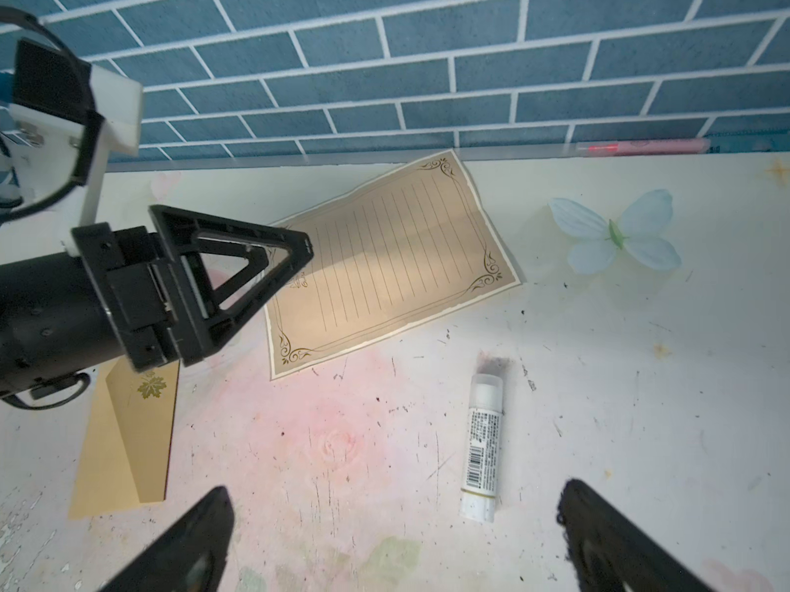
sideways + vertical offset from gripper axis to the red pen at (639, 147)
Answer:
right 0.258 m, then up 0.074 m
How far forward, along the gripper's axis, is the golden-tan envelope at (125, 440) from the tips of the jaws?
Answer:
0.194 m
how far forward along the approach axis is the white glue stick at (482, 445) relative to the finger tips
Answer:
0.117 m
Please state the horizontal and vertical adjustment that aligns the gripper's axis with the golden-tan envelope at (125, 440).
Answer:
left 0.275 m, then down 0.182 m
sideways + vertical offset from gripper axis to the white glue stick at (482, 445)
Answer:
right 0.069 m, then down 0.108 m
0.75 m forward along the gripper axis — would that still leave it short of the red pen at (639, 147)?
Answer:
no
